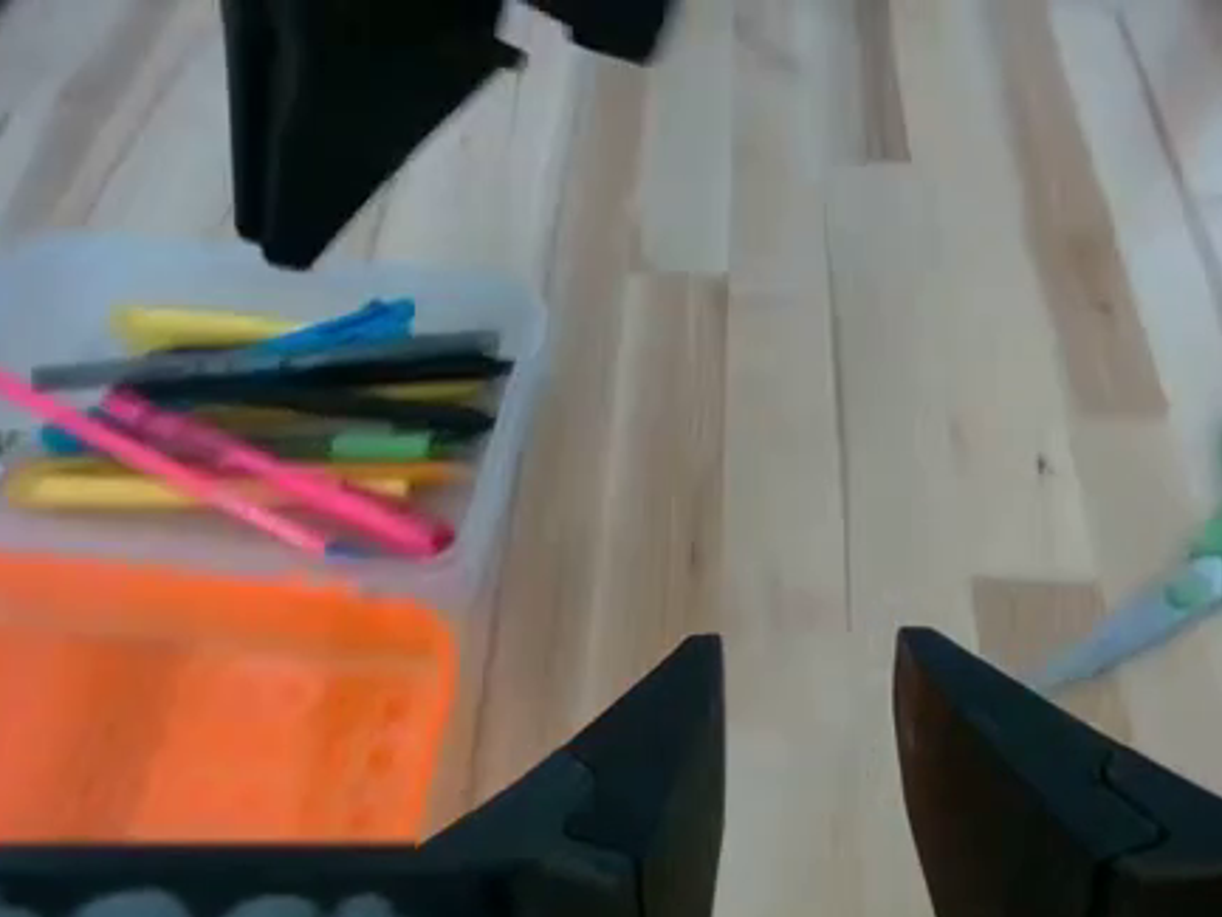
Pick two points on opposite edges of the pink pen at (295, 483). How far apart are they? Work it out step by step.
Real span ≈ 12.7 cm
Opposite edges: (102, 402), (443, 546)
Apparent span = sqrt((443 - 102)^2 + (546 - 402)^2) = 370 px
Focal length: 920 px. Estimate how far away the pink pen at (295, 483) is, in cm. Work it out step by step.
Distance from the camera = focal length * real span / apparent span = 920 * 12.7 / 370 = 31.6 cm
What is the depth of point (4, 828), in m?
0.265
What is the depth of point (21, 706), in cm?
28.3
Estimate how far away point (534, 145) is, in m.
0.441
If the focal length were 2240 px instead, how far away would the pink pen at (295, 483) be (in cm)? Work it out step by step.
Distance from the camera = focal length * real span / apparent span = 2240 * 12.7 / 370 = 76.9 cm
